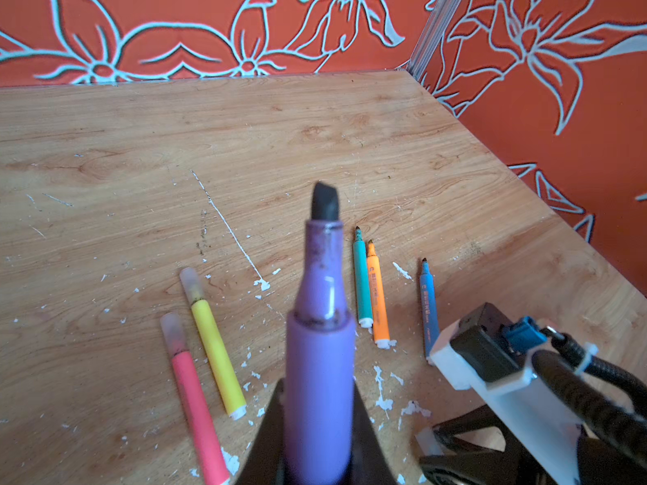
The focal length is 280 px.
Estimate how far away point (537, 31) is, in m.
0.521
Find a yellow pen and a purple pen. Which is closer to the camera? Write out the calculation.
Yellow pen: pixel (222, 368), depth: about 23.3 cm
Purple pen: pixel (320, 320), depth: about 5.3 cm
Depths: 5.3 < 23.3
Closer to the camera: purple pen
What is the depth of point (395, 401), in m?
0.263
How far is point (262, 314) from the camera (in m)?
0.278
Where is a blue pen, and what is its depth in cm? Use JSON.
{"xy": [426, 280], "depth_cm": 33.4}
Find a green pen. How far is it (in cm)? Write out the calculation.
Pixel: (358, 247)
Endpoints: (356, 227), (366, 327)
Apparent size = sqrt((366 - 356)^2 + (327 - 227)^2) = 100 px
Actual size: about 12.0 cm
Distance = focal length * actual size / apparent size = 280 * 12.0 / 100 = 33.6 cm
